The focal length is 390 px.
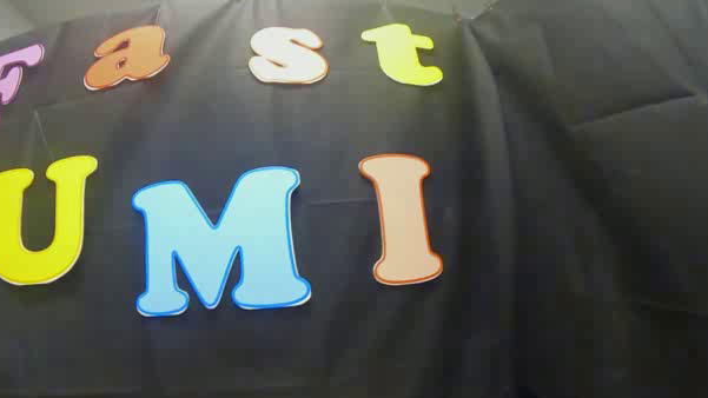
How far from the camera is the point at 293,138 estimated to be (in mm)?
766

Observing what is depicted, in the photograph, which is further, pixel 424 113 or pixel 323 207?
pixel 424 113

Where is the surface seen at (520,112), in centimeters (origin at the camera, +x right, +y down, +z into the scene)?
(39.7, -26.2, 85.9)

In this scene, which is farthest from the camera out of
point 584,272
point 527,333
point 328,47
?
point 328,47

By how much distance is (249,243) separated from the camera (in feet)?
2.238

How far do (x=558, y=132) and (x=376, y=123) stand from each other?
1.308ft

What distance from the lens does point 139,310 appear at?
60.6 centimetres

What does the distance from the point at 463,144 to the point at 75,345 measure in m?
0.958

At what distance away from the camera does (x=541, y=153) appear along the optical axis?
2.616 feet

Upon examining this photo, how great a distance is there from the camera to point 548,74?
2.548 ft

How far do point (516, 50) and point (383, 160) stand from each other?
523mm

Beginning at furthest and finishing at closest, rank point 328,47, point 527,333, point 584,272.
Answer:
point 328,47
point 527,333
point 584,272

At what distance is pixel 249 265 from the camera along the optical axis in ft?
2.200

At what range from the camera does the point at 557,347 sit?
668mm

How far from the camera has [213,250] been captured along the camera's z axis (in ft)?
2.182

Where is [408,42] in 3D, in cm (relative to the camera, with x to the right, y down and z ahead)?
(14.9, -47.5, 92.6)

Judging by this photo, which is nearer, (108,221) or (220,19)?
(108,221)

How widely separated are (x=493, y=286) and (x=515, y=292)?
0.066 m

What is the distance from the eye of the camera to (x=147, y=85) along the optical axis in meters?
0.739

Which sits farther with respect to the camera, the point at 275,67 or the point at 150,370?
the point at 275,67

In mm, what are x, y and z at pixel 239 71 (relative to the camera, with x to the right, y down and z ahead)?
(-232, -337, 789)

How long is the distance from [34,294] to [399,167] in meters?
0.806

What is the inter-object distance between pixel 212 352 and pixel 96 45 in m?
0.899
